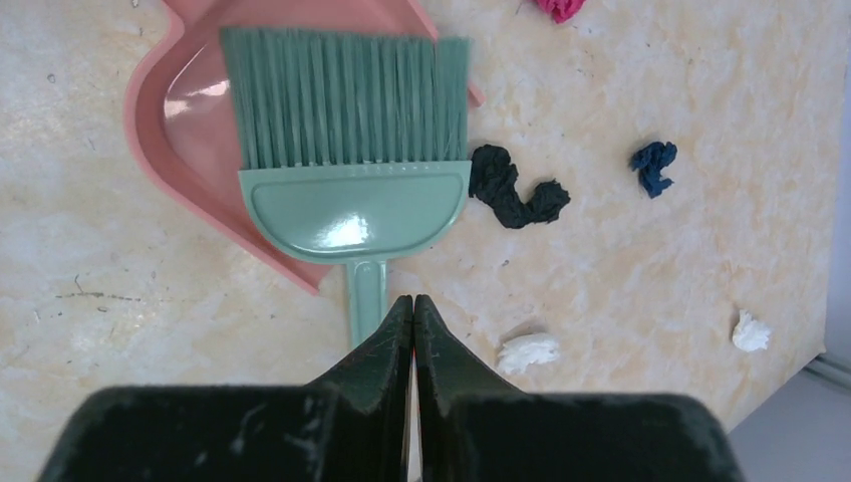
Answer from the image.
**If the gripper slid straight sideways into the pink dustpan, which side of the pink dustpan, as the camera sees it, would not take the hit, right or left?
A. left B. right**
A. left

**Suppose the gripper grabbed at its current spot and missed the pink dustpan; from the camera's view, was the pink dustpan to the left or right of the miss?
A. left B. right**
A. left

